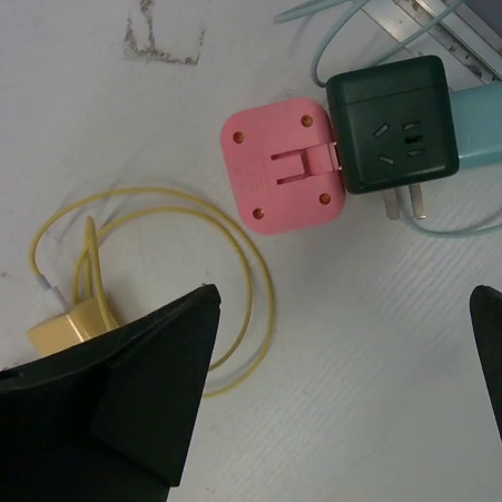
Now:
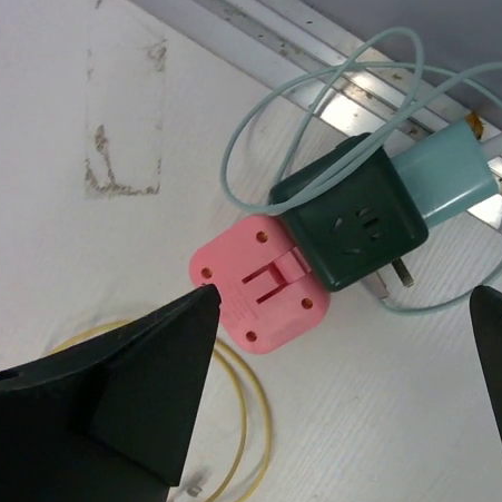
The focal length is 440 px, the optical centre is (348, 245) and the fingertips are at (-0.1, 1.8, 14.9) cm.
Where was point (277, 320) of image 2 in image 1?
[290, 205]
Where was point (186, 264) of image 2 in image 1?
[216, 135]
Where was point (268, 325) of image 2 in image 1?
[280, 208]
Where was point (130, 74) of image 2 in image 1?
out of view
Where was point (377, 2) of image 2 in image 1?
out of view
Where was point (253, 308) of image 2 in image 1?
[270, 187]
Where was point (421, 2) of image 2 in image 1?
out of view
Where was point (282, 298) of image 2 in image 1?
[302, 187]
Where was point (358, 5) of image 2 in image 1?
out of view
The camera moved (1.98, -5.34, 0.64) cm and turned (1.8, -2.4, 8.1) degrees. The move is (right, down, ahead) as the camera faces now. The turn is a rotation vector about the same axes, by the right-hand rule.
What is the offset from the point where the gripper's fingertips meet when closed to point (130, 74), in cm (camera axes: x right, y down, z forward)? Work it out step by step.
Match in image 1: out of view, so can't triangulate
Estimated depth ≈ 24.2 cm
Right of the camera ≈ -12.1 cm
Down from the camera ≈ -9.6 cm
From the fingertips = (right, down, depth) − fingertips = (-12.1, -9.6, 24.2) − (-0.1, 1.8, 14.9) = (-12.0, -11.4, 9.3) cm
If I closed now, would that point be between the fingertips? no
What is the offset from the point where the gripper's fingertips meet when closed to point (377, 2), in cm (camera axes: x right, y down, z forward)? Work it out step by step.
Match in image 1: out of view, so can't triangulate
Estimated depth ≈ 20.6 cm
Right of the camera = (x − centre x) × depth ÷ focal length = (377 − 348) × 20.6 ÷ 440 = 1.4 cm
Down from the camera = (y − centre y) × depth ÷ focal length = (2 − 245) × 20.6 ÷ 440 = -11.4 cm
From the fingertips = (right, down, depth) − fingertips = (1.4, -11.4, 20.6) − (-0.1, 1.8, 14.9) = (1.5, -13.2, 5.7) cm
If I closed now, would that point be between the fingertips? no
